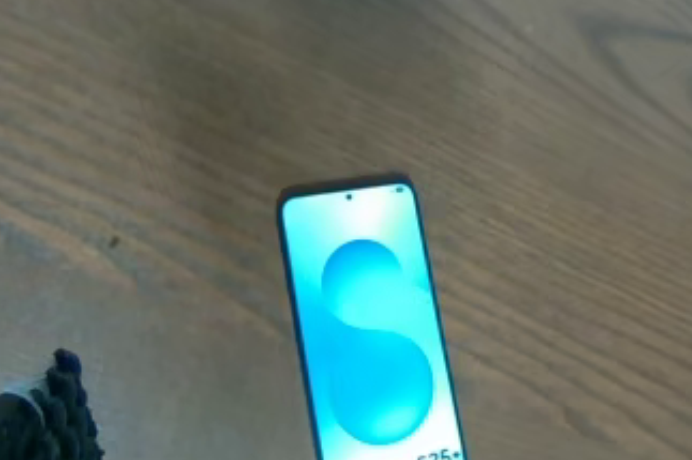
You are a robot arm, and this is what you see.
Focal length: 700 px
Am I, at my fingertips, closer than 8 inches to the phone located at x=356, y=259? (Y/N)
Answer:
N.
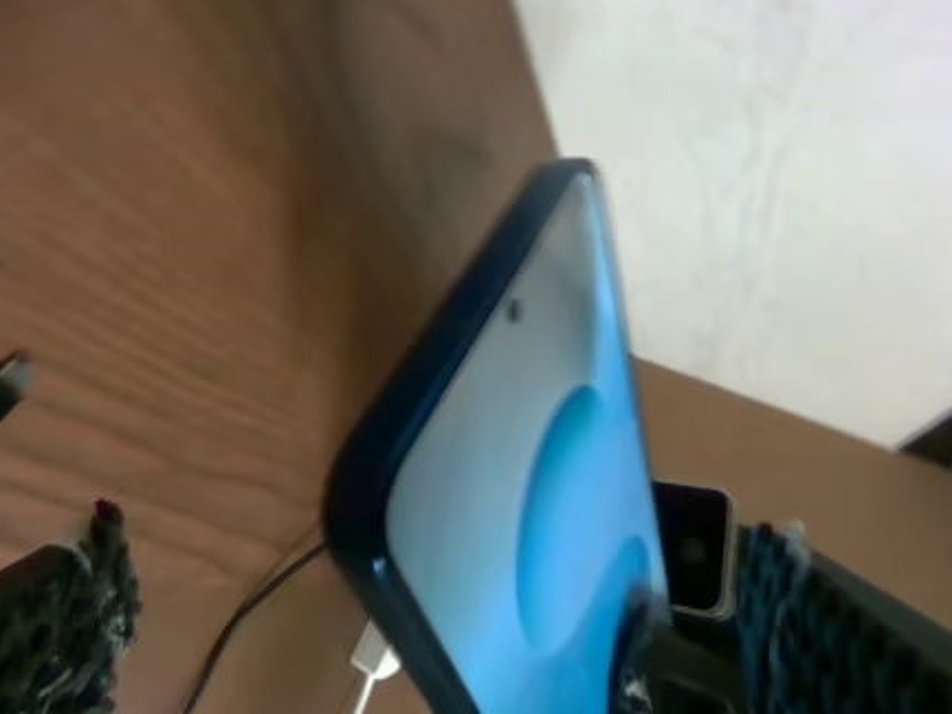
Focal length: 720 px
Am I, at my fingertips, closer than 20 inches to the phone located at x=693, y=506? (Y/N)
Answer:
Y.
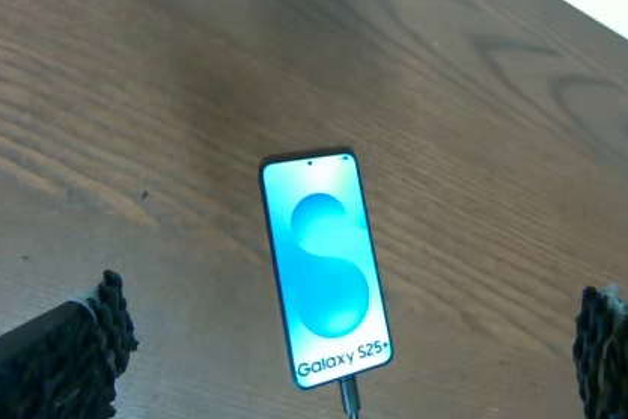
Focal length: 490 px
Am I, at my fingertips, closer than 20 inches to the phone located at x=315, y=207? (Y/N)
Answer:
Y.
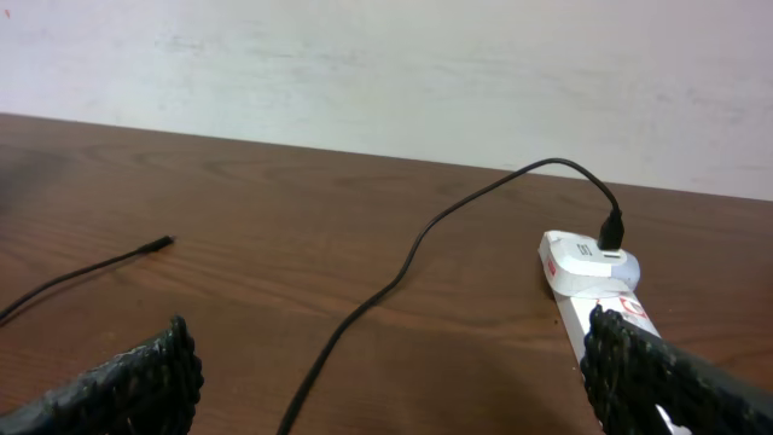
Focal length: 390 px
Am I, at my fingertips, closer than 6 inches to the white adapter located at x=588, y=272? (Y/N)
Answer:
N.
